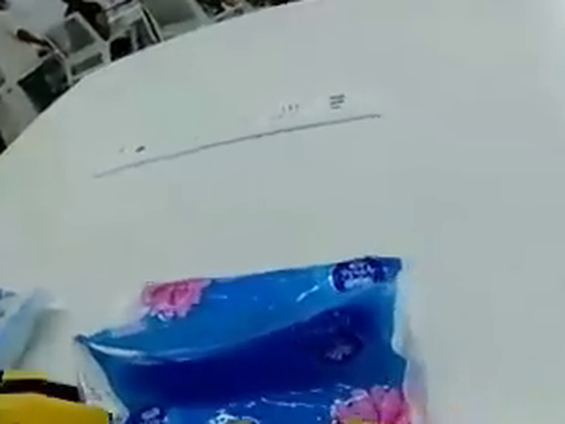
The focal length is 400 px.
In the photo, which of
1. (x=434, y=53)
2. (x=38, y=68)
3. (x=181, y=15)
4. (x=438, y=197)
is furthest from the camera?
(x=38, y=68)

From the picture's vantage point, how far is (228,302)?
0.534 feet

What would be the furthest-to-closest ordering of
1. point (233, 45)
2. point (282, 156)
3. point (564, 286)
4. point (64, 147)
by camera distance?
point (233, 45) > point (64, 147) > point (282, 156) > point (564, 286)

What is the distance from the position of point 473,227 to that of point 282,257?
0.333 feet

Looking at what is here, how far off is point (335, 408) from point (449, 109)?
0.237 m

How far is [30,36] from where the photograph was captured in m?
2.610

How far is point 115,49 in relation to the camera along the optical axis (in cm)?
257.0

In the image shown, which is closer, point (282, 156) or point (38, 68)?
point (282, 156)

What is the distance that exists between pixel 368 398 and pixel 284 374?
0.107ft

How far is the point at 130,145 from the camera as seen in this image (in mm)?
408

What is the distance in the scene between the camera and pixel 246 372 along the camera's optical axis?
140 millimetres

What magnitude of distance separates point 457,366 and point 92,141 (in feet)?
1.589

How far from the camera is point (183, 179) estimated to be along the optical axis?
31.0 cm

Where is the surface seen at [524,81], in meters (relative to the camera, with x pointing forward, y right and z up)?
(0.285, 0.206, 0.119)

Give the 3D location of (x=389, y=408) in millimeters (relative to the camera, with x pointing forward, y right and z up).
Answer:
(124, 38, -69)

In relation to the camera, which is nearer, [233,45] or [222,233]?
[222,233]

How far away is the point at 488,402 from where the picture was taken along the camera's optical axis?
11.9 cm

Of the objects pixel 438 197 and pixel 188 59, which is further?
pixel 188 59

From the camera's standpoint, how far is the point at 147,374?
0.145 metres

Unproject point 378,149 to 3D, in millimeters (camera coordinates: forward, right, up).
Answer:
(262, 64, 43)

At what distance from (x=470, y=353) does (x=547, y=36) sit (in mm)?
417

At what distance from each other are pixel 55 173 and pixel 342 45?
15.15 inches

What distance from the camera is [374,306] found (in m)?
0.143
